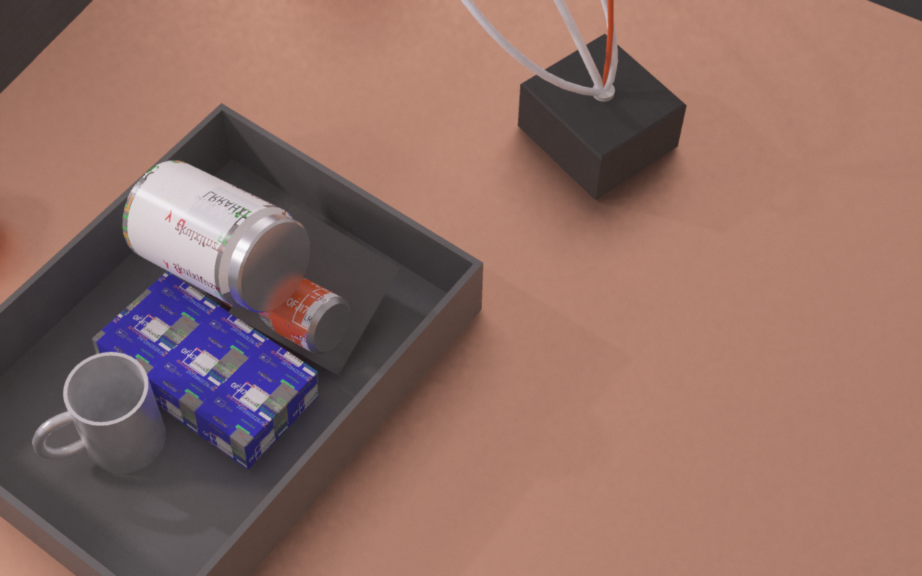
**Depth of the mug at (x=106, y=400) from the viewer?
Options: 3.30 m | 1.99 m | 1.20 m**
1.20 m

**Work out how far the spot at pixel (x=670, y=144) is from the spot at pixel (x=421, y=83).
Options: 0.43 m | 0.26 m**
0.26 m

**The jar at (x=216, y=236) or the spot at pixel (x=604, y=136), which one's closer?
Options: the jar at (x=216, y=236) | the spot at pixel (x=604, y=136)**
the jar at (x=216, y=236)

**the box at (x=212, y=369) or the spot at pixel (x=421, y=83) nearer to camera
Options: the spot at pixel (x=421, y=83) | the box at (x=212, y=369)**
the box at (x=212, y=369)

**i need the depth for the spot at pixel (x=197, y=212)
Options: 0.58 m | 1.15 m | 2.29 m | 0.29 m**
1.15 m

